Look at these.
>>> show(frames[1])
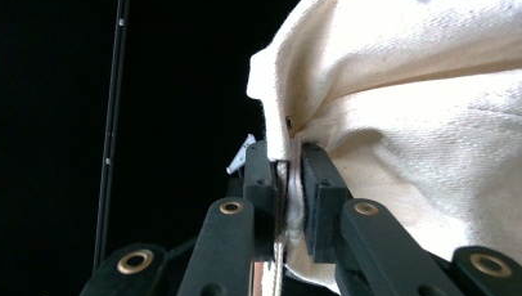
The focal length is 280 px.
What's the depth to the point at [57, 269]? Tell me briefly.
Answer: Estimated at 1078 millimetres.
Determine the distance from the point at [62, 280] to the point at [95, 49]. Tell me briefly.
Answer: I'd say 910 millimetres.
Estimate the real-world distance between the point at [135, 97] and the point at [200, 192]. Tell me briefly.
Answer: Estimated: 503 millimetres.
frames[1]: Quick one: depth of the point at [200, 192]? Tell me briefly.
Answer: It's about 1298 millimetres away.
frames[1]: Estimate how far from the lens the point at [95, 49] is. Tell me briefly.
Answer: Estimated at 1056 millimetres.
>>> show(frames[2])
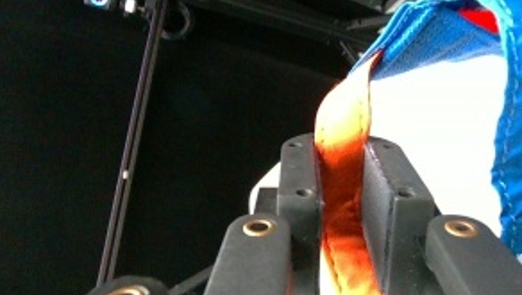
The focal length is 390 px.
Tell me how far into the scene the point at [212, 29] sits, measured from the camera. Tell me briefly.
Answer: Approximately 1610 millimetres.
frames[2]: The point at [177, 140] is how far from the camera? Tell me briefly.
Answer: The camera is 1396 millimetres from the point at [177, 140].
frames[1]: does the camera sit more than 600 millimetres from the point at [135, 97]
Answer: yes
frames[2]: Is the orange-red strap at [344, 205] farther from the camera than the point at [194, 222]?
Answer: no
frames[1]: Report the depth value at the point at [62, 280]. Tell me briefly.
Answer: Somewhere near 1091 millimetres.
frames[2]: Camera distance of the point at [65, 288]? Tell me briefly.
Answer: The camera is 1150 millimetres from the point at [65, 288].
